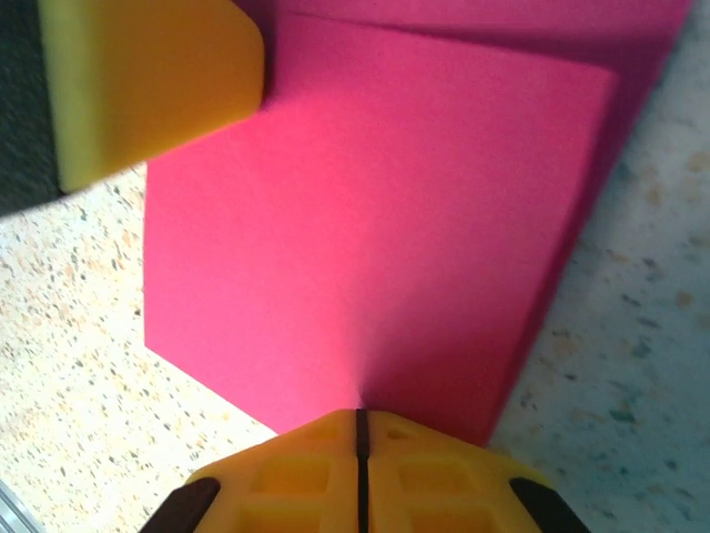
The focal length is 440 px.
Looking at this photo, what's the depth of the spot at pixel column 413, row 485?

7.0 cm

Estimate the distance from the camera to the spot at pixel column 133, row 315.

12.7 cm

What's the camera's distance to the spot at pixel column 0, row 402?

20.3 cm

Compute the depth of the spot at pixel column 397, row 190 in camera coordinates.

7.5 cm

